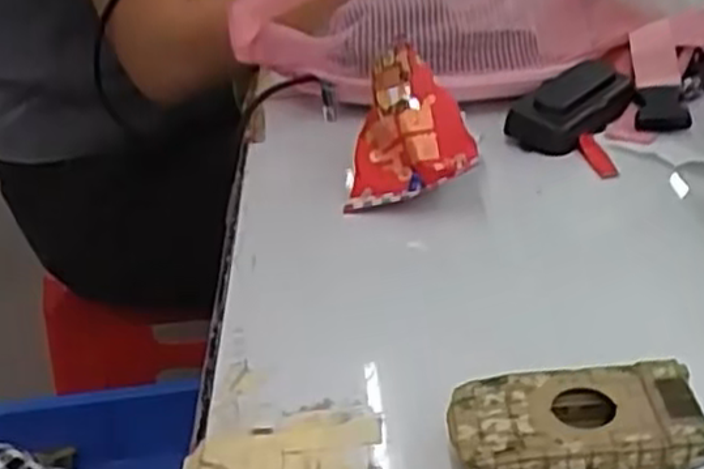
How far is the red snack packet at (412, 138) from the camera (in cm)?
56.2
